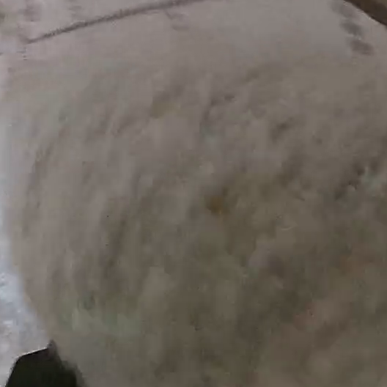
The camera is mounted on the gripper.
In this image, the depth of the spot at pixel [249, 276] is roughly 2.9 inches.
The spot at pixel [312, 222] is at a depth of 2.7 inches.
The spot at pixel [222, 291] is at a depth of 3.0 inches.
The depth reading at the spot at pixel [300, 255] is 2.8 inches.
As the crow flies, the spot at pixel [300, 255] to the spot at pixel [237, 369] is 1.0 inches.
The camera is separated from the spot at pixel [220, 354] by 3.1 inches.
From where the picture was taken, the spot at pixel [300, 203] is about 2.8 inches away.
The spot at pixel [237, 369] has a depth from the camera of 3.0 inches.
